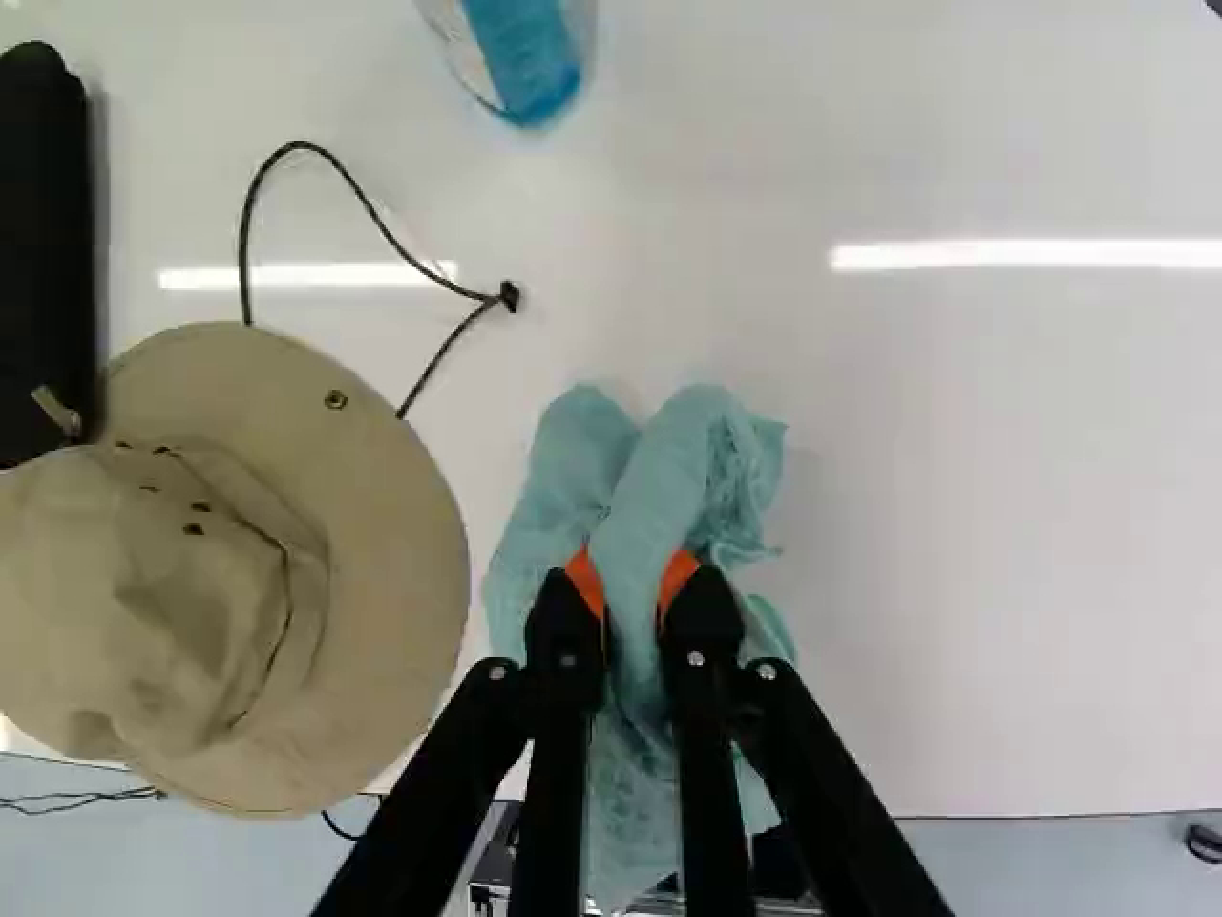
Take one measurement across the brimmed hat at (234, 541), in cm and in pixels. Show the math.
Actual size ≈ 31.2 cm
Edges: (234, 323), (234, 812)
Size in pixels = 812 - 323 = 489 px
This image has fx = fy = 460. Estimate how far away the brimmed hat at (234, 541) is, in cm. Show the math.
Distance = focal length * actual size / size in pixels = 460 * 31.2 / 489 = 29.3 cm
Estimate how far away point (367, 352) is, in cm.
28.4
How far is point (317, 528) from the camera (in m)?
0.28
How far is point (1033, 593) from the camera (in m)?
0.26
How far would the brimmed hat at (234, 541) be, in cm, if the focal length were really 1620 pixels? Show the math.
Distance = focal length * actual size / size in pixels = 1620 * 31.2 / 489 = 103.4 cm
